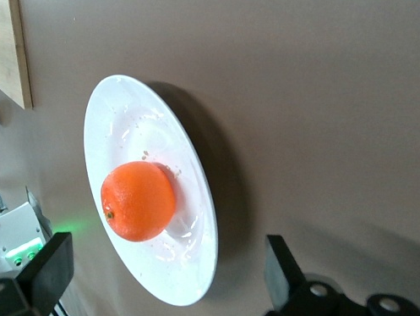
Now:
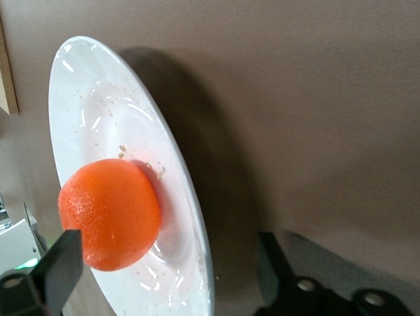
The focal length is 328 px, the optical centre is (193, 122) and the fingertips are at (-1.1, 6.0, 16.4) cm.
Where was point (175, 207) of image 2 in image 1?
[187, 199]
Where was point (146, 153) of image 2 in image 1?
[166, 158]
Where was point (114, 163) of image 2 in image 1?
[144, 165]
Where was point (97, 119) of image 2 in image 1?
[126, 129]
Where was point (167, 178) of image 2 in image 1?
[182, 177]
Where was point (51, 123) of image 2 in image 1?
[86, 130]
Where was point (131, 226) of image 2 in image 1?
[157, 210]
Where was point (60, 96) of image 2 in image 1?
[97, 110]
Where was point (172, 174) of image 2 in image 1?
[188, 176]
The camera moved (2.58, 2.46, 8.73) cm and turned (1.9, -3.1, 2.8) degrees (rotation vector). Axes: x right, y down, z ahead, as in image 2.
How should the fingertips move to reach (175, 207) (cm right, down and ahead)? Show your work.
In image 1: (187, 199)
Lens distortion: small
Corrected for the turn = (187, 199) rotated by (-1.9, 3.1, -2.8) degrees = (209, 210)
Shift in x = 209 - 175 = 34 px
Pixels from centre = 209 - 193 = 16 px
Depth = (focal length * move right - pixels from centre * move ahead) / shift = (328 * 2.58 - 16 * 8.73) / 34 = (846.24 - 139.68) / 34 = 706.56 / 34 = 20.8 cm
Right of the camera = (x - centre x) * depth / focal length = (175 - 193) * 20.8 / 328 = -1.1 cm
Down from the camera = (y - centre y) * depth / focal length = (207 - 122) * 20.8 / 328 = 5.4 cm
From the fingertips = (right, down, depth) - fingertips = (-1.1, 5.4, 20.8) - (-1.1, 6.0, 16.4) = (0.0, -0.6, 4.4) cm
Would the fingertips close on that exact spot? no
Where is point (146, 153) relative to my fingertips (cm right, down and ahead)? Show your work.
In image 1: (166, 158)
Lens distortion: small
Corrected for the turn = (166, 158) rotated by (-1.9, 3.1, -2.8) degrees = (186, 170)
Shift in x = 186 - 146 = 40 px
Pixels from centre = 186 - 193 = -7 px
Depth = (focal length * move right - pixels from centre * move ahead) / shift = (328 * 2.58 - (-7) * 8.73) / 40 = (846.24 - (-61.11)) / 40 = 907.35 / 40 = 22.7 cm
Right of the camera = (x - centre x) * depth / focal length = (146 - 193) * 22.7 / 328 = -3.3 cm
Down from the camera = (y - centre y) * depth / focal length = (153 - 122) * 22.7 / 328 = 2.1 cm
From the fingertips = (right, down, depth) - fingertips = (-3.3, 2.1, 22.7) - (-1.1, 6.0, 16.4) = (-2.2, -3.9, 6.3) cm
Would the fingertips close on that exact spot? no
